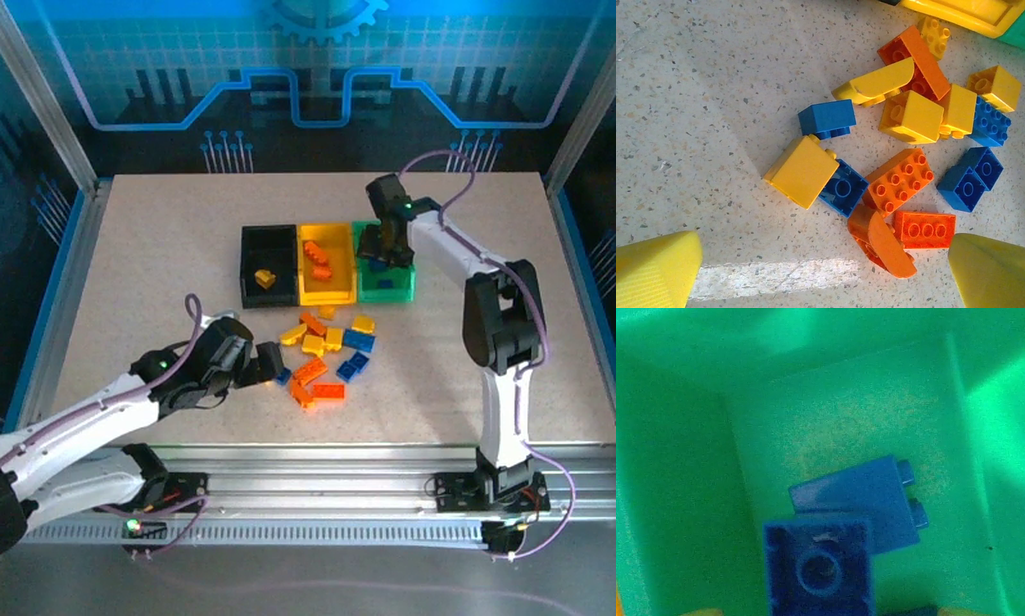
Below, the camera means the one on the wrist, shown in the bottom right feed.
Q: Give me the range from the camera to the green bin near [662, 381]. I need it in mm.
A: 119 mm
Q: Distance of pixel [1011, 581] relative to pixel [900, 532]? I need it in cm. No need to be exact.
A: 5 cm
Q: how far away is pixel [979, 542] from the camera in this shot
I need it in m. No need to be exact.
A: 0.15 m
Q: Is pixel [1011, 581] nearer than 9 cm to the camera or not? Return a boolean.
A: False
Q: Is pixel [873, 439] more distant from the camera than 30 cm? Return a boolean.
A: False
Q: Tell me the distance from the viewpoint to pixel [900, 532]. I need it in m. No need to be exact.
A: 0.12 m
